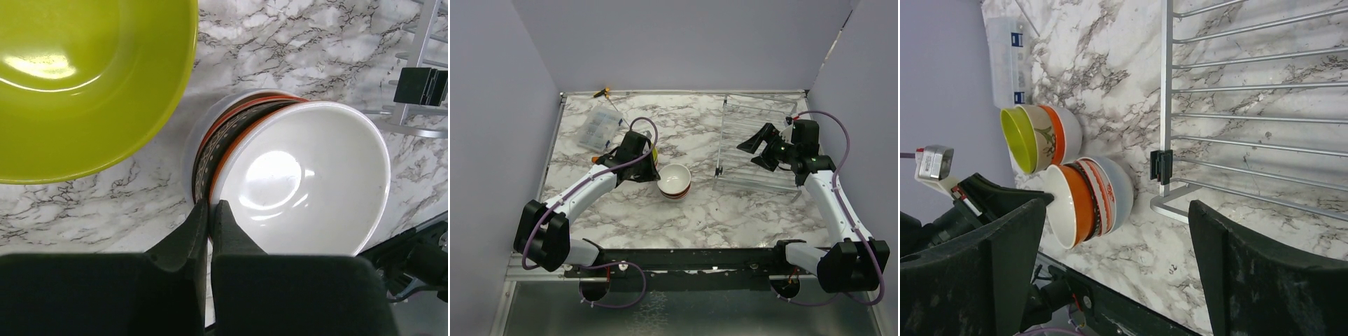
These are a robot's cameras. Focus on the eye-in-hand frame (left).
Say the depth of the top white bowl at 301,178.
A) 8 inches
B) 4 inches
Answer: A
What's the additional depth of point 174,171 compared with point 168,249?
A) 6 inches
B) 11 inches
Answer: A
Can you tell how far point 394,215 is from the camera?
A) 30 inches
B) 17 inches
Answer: B
